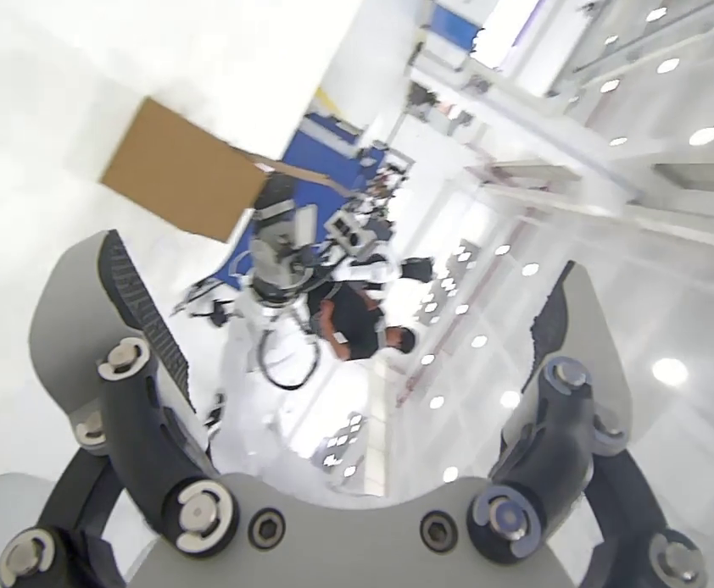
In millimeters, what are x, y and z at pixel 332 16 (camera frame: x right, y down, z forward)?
(-37, -423, 571)

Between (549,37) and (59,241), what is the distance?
7.750 meters

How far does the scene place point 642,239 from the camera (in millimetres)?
5892

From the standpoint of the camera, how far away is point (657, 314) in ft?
17.538

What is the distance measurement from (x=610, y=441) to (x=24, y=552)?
0.109 meters

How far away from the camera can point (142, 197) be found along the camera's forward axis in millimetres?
327

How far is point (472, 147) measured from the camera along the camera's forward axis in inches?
300.48

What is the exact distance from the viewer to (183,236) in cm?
53.9

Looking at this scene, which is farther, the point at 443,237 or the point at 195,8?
the point at 443,237

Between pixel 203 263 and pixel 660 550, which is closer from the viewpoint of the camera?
pixel 660 550

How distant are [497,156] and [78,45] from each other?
8.427 metres

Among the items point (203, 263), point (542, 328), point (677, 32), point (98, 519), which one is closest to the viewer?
point (98, 519)

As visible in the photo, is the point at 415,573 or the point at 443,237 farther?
the point at 443,237

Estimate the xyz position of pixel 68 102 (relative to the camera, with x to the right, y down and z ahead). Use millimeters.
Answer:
(-182, -119, 233)

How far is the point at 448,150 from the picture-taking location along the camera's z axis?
7.652m

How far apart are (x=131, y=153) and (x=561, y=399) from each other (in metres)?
0.345

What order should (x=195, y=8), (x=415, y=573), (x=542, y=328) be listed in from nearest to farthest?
1. (x=415, y=573)
2. (x=542, y=328)
3. (x=195, y=8)

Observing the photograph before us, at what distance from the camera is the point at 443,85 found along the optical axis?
6.047 m

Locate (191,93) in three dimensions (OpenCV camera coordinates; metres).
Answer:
(-0.156, -0.188, 0.357)

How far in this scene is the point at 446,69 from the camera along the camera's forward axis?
600.5 centimetres

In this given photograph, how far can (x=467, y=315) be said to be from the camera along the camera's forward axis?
851.6 cm

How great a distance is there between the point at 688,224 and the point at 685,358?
166.4cm

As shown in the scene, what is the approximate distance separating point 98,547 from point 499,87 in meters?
7.135
